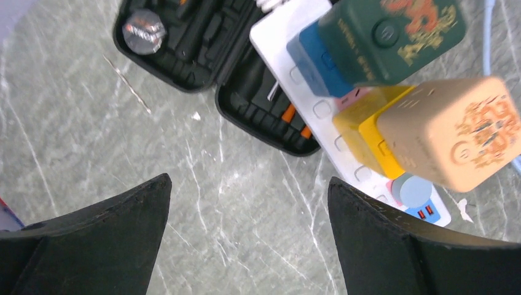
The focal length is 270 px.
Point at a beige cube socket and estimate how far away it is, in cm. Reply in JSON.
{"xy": [449, 129], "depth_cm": 15.1}
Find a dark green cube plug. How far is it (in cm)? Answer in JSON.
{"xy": [384, 36], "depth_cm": 13.9}
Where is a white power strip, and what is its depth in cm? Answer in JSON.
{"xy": [293, 15], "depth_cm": 25.8}
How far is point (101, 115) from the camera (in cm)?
37.2
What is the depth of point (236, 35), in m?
0.305
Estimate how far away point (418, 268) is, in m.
0.063
